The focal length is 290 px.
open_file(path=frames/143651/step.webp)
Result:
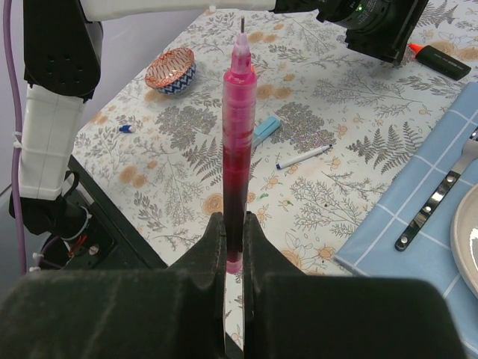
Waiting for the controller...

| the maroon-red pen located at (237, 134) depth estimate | 9 cm |
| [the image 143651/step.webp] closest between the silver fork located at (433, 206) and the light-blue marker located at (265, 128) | The silver fork |
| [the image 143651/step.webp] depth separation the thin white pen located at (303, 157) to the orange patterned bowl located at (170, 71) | 22 cm |
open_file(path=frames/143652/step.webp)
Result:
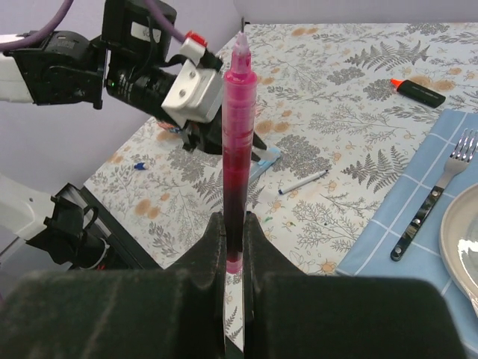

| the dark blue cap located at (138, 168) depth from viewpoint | 70 cm |
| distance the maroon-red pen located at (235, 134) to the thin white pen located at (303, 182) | 41 cm |
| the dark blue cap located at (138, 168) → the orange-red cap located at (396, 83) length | 57 cm |
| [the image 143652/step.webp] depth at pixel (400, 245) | 36 cm |
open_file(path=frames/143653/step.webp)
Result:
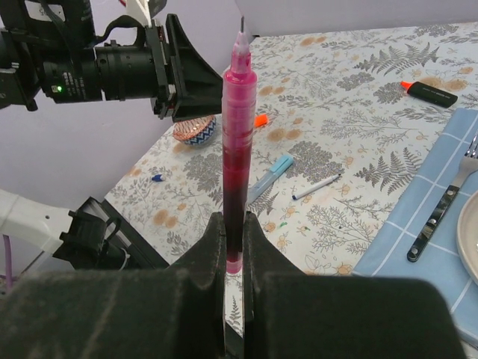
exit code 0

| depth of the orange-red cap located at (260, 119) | 66 cm |
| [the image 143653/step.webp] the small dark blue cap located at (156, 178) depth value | 72 cm |
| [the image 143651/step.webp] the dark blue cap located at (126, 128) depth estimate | 63 cm |
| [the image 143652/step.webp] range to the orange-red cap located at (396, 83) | 52 cm |
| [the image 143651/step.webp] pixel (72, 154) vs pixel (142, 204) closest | Pixel (142, 204) |
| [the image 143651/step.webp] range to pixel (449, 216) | 33 cm |
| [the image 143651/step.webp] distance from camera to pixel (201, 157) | 52 cm |
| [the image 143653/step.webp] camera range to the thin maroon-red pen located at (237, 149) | 10 cm |
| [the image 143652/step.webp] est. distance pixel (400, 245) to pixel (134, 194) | 52 cm |
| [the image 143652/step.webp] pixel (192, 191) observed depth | 58 cm |
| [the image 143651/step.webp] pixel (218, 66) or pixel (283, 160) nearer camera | Pixel (283, 160) |
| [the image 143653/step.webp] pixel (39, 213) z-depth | 46 cm |
